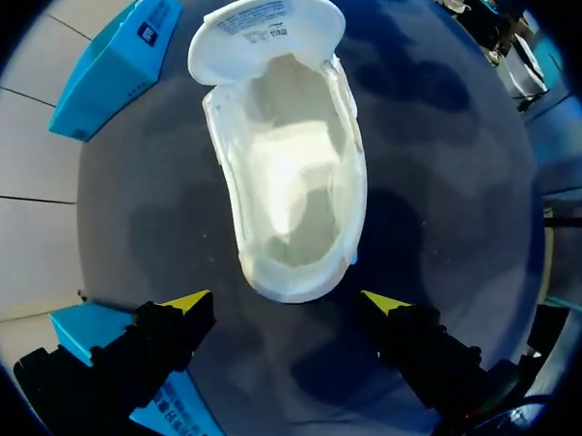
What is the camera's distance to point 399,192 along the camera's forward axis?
0.612 ft

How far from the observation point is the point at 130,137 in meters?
0.255

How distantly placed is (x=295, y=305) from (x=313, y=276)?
11.3 centimetres

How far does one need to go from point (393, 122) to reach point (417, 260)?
152 mm

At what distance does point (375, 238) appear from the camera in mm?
190

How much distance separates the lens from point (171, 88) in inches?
9.60

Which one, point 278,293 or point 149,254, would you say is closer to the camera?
point 278,293

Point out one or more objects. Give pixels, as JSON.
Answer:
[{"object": "tongue", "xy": [268, 27]}]

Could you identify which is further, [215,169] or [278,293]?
[215,169]

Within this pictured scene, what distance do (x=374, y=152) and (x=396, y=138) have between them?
34mm

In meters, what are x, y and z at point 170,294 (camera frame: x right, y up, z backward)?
(-0.162, -0.104, -0.227)

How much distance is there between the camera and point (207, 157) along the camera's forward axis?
0.731ft

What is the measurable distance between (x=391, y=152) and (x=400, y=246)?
0.097m

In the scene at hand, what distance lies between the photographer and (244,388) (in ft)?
0.681

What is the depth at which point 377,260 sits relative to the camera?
188mm

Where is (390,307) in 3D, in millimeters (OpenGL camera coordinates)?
(43, -38, -75)

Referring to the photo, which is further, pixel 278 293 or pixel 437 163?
pixel 437 163

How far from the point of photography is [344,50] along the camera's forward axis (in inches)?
7.84
